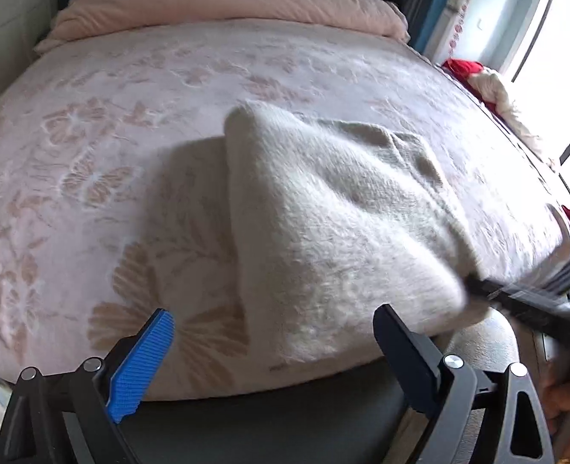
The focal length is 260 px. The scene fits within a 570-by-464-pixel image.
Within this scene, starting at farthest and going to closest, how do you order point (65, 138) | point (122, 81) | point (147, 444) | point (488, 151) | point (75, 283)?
point (488, 151), point (122, 81), point (65, 138), point (75, 283), point (147, 444)

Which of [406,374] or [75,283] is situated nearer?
[406,374]

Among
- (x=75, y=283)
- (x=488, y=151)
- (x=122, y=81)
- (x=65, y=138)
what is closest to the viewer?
(x=75, y=283)

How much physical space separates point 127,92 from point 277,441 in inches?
19.83

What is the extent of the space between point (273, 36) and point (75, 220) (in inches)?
28.71

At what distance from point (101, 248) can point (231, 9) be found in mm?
959

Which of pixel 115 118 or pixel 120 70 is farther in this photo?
pixel 120 70

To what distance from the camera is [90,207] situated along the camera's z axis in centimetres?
21.2

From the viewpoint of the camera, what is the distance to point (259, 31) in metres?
0.642

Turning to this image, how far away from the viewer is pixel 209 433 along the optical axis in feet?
0.485

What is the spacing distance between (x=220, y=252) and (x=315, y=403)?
151mm

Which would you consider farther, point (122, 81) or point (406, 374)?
point (122, 81)

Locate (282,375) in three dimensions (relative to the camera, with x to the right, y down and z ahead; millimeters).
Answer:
(-1, 111, 183)

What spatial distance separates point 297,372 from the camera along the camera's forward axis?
0.608 ft

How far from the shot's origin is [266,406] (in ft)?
0.558

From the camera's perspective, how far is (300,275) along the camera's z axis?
160 mm

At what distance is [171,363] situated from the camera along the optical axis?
16.8cm

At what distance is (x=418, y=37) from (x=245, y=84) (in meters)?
1.806

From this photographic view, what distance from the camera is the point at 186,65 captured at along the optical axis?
1.388 feet

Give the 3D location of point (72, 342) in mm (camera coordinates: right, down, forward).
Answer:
(-168, 88, 145)

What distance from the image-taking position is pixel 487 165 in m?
0.499

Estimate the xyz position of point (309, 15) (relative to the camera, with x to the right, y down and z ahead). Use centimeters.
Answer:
(12.1, -92.5, 84.7)

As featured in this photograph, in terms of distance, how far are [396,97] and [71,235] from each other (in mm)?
673
